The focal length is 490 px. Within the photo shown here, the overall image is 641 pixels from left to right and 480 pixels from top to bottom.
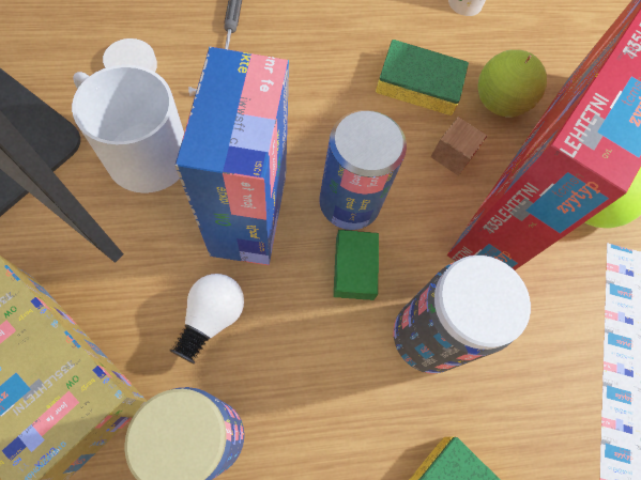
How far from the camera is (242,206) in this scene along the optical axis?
0.369 meters

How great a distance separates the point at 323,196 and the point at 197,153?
0.586 ft

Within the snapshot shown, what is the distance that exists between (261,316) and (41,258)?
22.0 cm

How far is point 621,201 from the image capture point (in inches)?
18.75

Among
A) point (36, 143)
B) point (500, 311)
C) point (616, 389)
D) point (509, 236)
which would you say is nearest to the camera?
point (500, 311)

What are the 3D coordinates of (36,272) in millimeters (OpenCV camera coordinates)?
(-270, 30, 471)

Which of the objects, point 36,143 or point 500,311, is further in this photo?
point 36,143

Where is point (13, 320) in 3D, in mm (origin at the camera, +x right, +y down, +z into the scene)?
(-240, 63, 387)

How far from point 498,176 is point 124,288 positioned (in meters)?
0.413

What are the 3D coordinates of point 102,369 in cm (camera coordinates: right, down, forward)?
(-16.8, 10.0, 38.1)

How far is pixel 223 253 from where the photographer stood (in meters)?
0.476

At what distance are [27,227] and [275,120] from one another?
0.303 meters

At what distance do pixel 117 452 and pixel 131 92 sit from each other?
0.335 m

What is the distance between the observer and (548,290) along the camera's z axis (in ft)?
1.657

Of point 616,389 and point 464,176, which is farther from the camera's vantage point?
point 464,176

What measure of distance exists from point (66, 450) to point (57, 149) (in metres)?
0.303

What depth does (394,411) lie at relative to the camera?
17.69 inches

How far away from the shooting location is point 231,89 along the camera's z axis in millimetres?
349

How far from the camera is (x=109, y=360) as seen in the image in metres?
0.442

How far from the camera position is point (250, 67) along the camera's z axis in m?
0.357

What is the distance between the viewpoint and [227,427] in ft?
1.016

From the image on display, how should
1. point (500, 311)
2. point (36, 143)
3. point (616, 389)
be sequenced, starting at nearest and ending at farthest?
1. point (500, 311)
2. point (616, 389)
3. point (36, 143)
